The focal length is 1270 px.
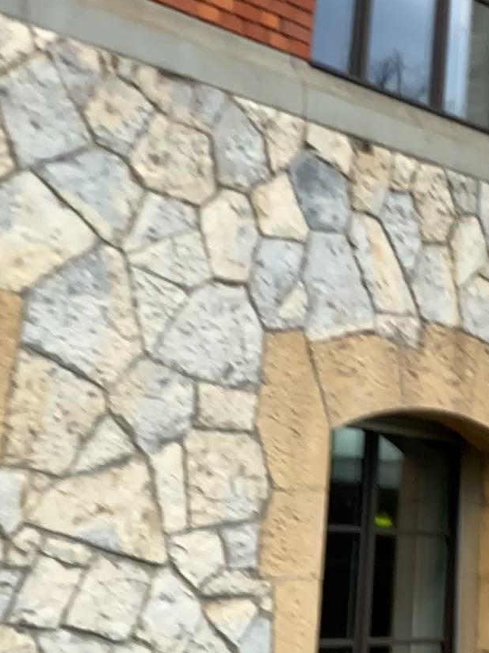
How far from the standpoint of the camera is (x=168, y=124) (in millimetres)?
4903

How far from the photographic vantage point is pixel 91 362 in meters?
4.66

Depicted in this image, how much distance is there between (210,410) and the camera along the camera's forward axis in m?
4.95

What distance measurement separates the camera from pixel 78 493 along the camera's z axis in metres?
4.62

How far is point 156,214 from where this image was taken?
4.86m

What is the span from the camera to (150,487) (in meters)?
4.80

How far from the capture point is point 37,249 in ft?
14.9
